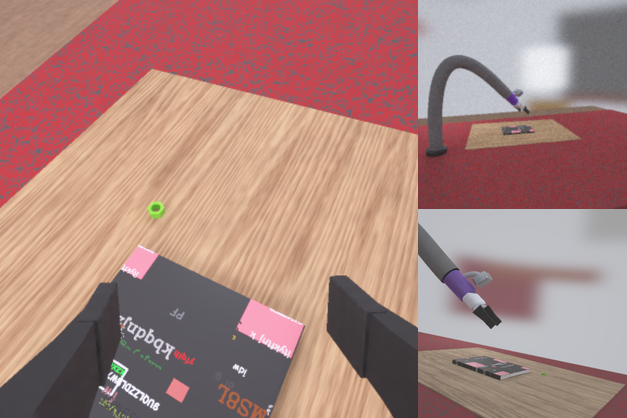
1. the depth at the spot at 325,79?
~416 mm.
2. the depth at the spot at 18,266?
~279 mm.
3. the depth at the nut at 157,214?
~296 mm.
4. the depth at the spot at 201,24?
~520 mm.
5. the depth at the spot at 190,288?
~248 mm.
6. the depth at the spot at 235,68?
~441 mm.
